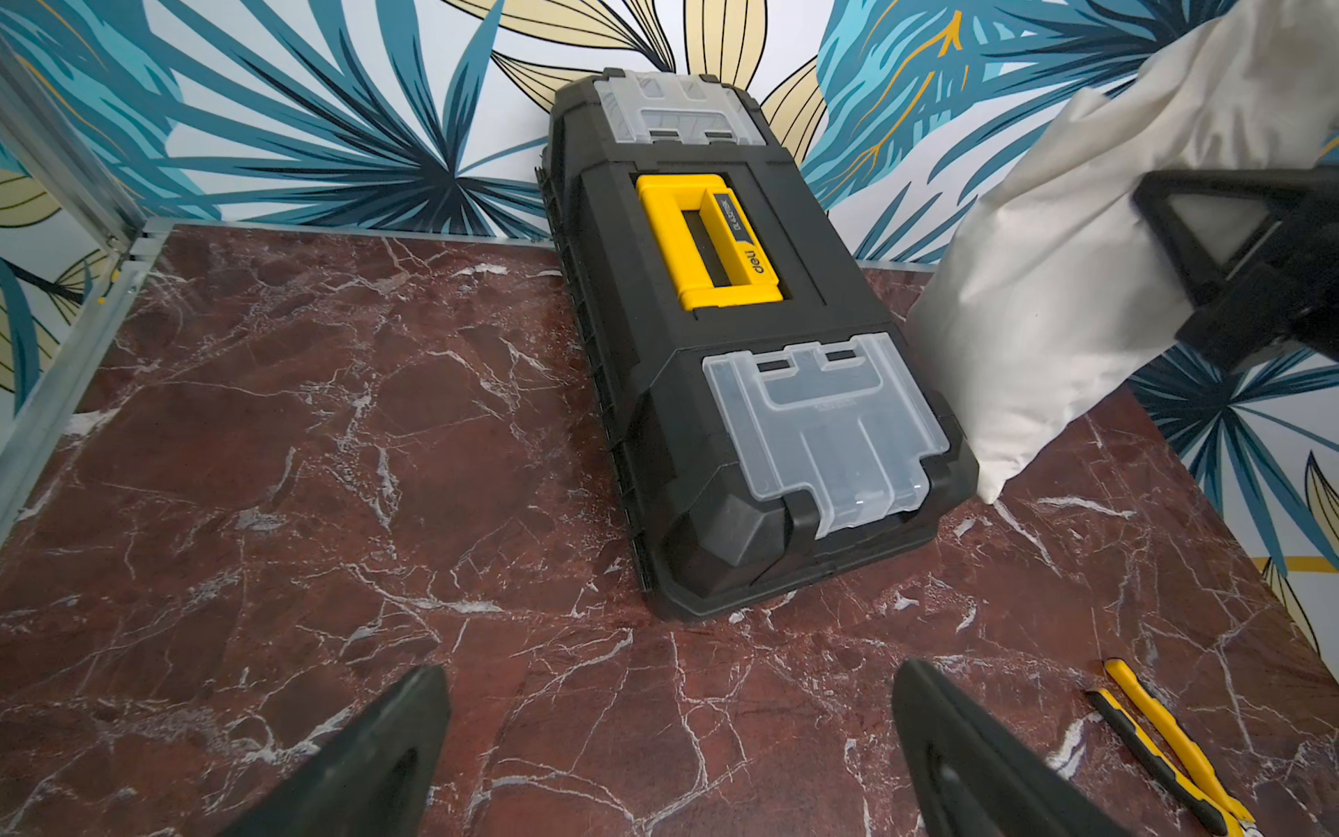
Operator: Not the length, the width: how wide is the labelled toolbox in centimetres?
Robot: 20.1 cm
Operator: Estimate the physical length of the labelled toolbox from the picture. I need it in centimetres.
Robot: 40.0 cm
Operator: Looking at this photo, what's the depth of the labelled toolbox in centimetres?
Robot: 24.2 cm
